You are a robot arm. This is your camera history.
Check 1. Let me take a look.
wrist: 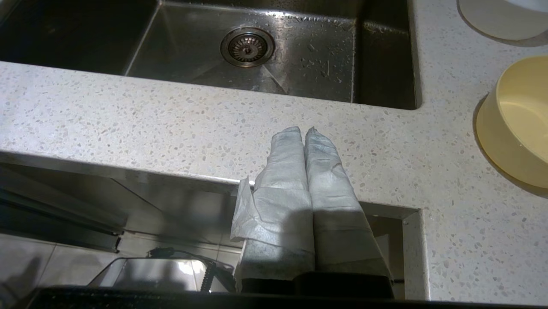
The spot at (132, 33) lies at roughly 59 centimeters from the camera.
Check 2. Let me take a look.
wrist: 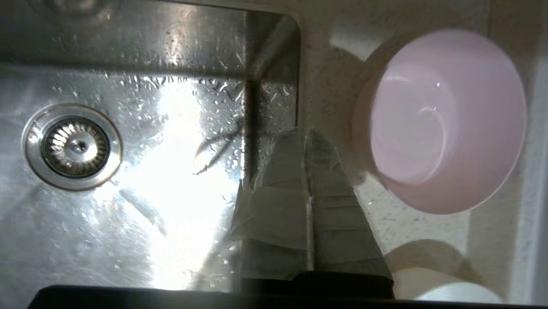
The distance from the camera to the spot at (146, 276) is 40 centimeters.
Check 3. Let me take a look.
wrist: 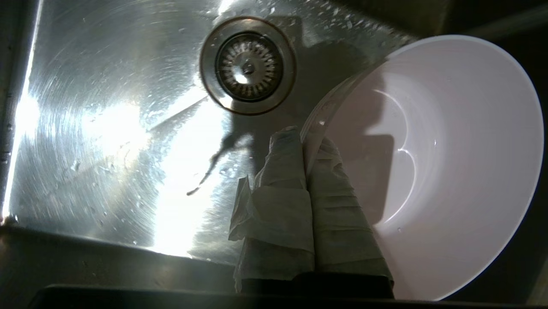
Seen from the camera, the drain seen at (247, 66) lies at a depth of 35 centimeters.
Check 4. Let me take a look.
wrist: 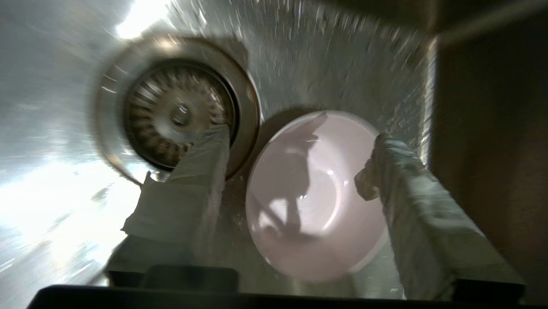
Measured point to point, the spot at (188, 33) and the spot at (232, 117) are 8 centimeters apart.
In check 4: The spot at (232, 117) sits 25 centimeters from the camera.
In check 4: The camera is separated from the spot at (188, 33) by 24 centimeters.
